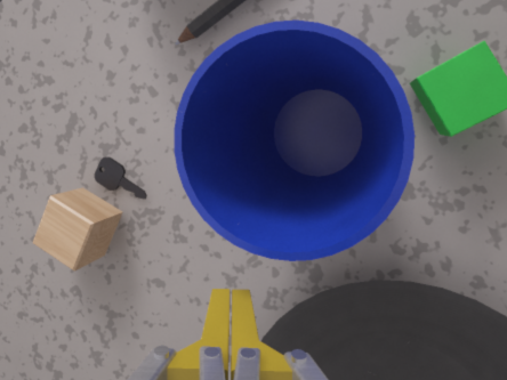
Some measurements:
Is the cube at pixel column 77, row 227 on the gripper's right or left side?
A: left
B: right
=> A
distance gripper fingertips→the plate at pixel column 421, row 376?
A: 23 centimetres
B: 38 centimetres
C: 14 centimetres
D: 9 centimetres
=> C
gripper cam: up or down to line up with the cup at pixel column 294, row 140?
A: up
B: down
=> A
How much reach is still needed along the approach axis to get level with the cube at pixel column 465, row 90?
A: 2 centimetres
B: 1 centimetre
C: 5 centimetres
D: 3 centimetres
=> C
